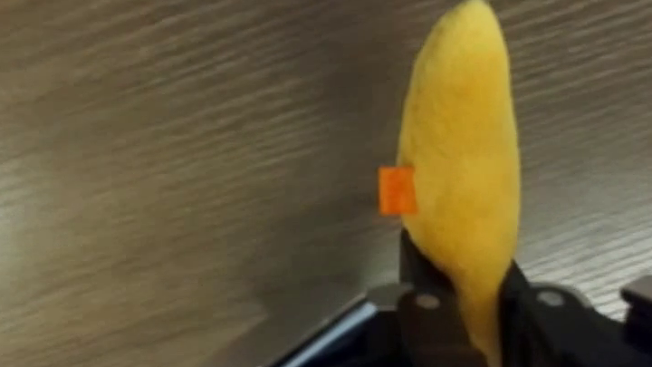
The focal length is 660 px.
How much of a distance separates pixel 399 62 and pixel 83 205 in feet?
0.343

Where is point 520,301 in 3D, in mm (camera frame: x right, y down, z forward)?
(38, 23, 127)

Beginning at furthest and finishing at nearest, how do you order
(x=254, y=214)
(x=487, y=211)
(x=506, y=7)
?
1. (x=254, y=214)
2. (x=506, y=7)
3. (x=487, y=211)

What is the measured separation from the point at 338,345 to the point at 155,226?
11.2cm

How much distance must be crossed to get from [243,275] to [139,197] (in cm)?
4.2

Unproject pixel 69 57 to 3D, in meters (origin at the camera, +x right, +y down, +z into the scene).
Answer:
(-0.070, -0.034, 0.184)

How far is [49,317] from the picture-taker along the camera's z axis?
223 millimetres

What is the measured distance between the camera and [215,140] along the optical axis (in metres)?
0.197

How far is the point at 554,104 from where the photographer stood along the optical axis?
0.645ft

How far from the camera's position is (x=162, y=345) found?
0.230 m

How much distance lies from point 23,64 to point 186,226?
65 mm

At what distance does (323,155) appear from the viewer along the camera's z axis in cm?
20.1

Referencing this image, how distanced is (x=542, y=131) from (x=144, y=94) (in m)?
0.118

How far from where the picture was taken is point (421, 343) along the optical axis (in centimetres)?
10.9

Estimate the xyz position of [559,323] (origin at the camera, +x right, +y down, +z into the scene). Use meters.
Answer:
(0.042, 0.025, 0.117)

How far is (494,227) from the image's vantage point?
14.0cm

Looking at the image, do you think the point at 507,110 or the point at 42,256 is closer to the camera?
the point at 507,110

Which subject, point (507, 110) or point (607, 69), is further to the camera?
point (607, 69)

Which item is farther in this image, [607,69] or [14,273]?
[14,273]

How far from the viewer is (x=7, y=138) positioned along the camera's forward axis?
194 mm

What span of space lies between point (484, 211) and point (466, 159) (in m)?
0.012

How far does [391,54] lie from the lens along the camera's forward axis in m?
0.188

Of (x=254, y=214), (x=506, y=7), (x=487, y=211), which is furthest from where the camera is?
(x=254, y=214)
